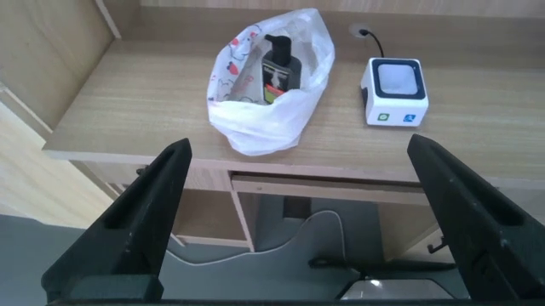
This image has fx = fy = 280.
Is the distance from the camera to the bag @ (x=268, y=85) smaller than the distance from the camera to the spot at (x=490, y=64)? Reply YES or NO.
YES
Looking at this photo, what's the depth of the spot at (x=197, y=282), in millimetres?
1038 mm.
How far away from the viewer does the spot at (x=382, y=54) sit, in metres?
0.602 m from the camera.
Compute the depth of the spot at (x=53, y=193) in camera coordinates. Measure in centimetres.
The depth is 80.7 cm.
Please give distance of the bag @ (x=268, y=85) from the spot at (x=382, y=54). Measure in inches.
I'd say 11.1 in.
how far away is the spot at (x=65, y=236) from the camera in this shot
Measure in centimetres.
118.9 cm or so.
